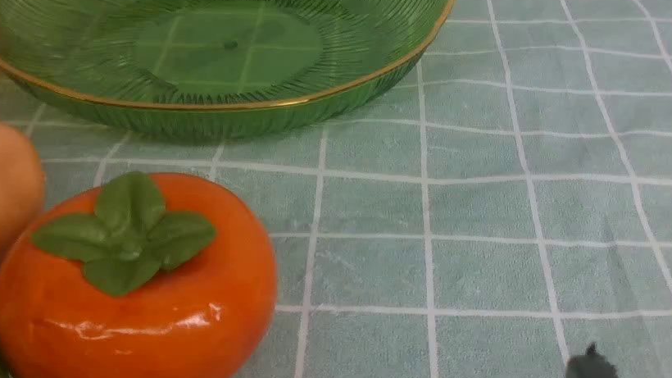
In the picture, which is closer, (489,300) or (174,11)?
(489,300)

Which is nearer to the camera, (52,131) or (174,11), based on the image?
(52,131)

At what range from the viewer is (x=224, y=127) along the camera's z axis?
349mm

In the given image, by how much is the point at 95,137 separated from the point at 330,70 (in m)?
0.130

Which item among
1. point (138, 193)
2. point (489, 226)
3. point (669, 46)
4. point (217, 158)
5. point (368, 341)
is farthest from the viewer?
point (669, 46)

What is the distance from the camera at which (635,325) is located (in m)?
0.275

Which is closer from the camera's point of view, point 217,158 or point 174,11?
point 217,158

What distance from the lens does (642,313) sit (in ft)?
0.920

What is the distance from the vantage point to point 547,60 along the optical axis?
42.8cm

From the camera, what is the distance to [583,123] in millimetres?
379

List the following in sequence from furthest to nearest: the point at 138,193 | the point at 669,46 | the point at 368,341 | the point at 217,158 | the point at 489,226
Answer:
the point at 669,46 > the point at 217,158 > the point at 489,226 > the point at 368,341 > the point at 138,193

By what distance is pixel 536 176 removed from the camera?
34.6cm

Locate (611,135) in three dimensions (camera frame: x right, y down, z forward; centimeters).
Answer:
(13.9, -2.7, 37.0)

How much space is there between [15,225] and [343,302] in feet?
0.414

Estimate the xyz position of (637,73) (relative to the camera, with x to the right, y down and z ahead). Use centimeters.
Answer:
(17.0, -6.5, 41.5)

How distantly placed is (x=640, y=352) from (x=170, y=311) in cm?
16.9

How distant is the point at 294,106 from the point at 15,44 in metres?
0.156

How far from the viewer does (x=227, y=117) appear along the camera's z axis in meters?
0.340

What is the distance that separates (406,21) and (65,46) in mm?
189

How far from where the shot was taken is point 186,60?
1.409 ft

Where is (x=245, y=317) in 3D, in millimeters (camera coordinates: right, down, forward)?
(-28, 39, 228)

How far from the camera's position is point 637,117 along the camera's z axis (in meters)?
0.382

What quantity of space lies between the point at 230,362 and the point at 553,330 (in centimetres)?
12.4
